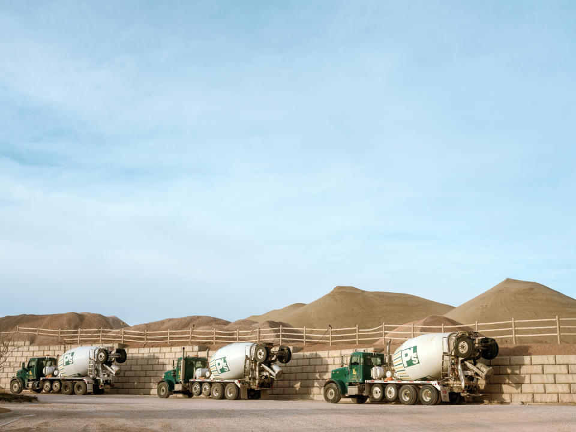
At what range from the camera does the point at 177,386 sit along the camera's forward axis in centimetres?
3378

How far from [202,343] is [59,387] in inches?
384

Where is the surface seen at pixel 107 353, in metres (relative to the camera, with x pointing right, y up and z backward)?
(-11.43, -8.73, -38.53)

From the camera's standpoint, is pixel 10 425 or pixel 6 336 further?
pixel 6 336

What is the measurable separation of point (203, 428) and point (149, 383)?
28011mm

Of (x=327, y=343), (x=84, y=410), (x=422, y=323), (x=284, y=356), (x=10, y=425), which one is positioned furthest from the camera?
(x=422, y=323)

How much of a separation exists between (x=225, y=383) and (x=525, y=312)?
5691cm

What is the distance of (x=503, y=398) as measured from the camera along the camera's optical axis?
88.2 ft

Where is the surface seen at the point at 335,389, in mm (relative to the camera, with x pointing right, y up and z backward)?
(2237, -8118, -28500)

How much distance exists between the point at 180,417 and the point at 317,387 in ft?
52.0

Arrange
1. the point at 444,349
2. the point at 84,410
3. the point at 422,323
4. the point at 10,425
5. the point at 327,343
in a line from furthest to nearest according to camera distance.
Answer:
the point at 422,323, the point at 327,343, the point at 444,349, the point at 84,410, the point at 10,425

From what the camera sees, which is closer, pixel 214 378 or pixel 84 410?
pixel 84 410

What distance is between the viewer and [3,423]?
15.5 meters

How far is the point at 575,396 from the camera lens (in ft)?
84.2

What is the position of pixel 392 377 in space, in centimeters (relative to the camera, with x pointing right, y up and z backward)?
(467, -722, -2725)

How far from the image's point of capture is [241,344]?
105 feet

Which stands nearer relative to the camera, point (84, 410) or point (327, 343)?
point (84, 410)

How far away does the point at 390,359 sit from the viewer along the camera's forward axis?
2827 cm

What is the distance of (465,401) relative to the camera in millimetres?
27375

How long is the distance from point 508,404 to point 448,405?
12.3 feet

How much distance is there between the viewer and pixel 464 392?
25359mm

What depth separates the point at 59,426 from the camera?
14742 mm

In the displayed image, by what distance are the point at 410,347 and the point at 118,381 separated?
2367 centimetres
